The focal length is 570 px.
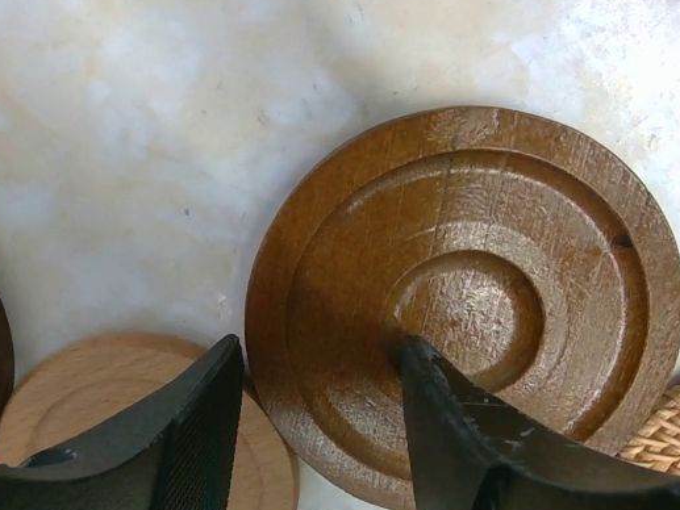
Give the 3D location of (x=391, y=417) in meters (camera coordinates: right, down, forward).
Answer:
(0.014, 0.044, 0.151)

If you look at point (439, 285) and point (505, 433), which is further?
point (439, 285)

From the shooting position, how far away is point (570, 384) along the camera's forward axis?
148mm

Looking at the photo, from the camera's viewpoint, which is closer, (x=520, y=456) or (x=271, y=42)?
(x=520, y=456)

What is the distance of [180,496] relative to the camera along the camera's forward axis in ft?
0.26

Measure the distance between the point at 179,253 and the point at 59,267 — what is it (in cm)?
3.4

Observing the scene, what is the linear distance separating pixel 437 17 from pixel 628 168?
5.7cm

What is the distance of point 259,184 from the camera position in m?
0.15

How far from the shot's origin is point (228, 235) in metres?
0.15

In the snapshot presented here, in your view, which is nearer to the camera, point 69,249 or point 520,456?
point 520,456

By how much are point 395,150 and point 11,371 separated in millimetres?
124

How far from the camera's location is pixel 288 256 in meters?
0.14

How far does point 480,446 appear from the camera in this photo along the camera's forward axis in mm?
80

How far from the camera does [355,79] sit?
0.14 metres

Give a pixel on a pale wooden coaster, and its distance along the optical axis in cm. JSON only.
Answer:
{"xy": [96, 394], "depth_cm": 15.4}

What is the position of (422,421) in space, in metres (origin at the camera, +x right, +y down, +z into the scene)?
(0.017, 0.034, 0.116)

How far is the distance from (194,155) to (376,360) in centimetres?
7.1

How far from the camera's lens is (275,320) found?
14.5cm

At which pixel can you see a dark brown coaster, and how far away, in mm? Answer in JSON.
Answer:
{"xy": [492, 278], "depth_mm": 144}
